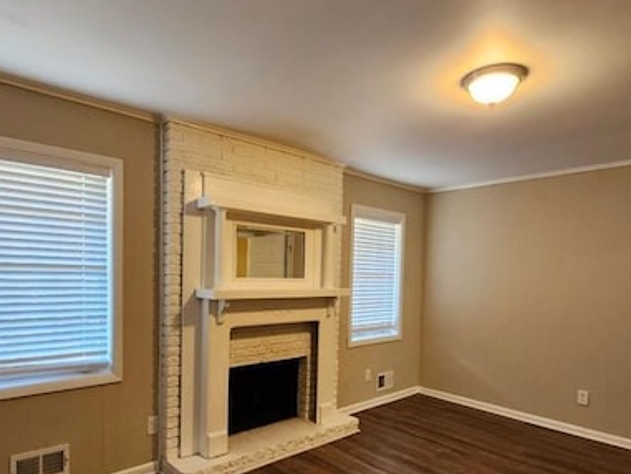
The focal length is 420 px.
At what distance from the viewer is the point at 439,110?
2845mm

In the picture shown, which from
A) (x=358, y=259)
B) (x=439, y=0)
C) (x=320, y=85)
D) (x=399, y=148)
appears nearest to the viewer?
(x=439, y=0)

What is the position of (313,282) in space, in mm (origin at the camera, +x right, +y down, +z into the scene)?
(-24, 432, 3776)

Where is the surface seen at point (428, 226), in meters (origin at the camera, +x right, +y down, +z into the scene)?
(1.38, -0.09, 5.34)

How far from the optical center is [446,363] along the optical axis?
4.96 meters

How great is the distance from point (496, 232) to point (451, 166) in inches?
40.0

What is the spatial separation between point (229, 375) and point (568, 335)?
3.24m

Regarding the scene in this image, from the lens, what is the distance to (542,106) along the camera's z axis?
2.77 meters

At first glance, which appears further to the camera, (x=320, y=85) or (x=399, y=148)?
(x=399, y=148)

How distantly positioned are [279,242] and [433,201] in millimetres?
2493

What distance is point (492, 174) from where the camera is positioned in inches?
179

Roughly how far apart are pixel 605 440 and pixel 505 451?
1052mm

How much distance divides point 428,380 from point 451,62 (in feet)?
13.1

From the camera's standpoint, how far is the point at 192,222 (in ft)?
10.0

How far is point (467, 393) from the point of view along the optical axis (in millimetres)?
4741

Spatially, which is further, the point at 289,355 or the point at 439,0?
the point at 289,355

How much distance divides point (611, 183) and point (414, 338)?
2541 millimetres

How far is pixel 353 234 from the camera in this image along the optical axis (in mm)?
4481

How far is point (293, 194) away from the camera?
12.2ft

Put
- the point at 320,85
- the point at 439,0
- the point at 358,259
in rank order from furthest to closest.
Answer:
1. the point at 358,259
2. the point at 320,85
3. the point at 439,0

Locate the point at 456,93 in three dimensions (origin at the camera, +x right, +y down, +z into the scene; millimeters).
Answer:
(804, -806, 2582)

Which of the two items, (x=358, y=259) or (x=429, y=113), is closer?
(x=429, y=113)

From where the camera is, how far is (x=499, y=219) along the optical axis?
4.71 metres
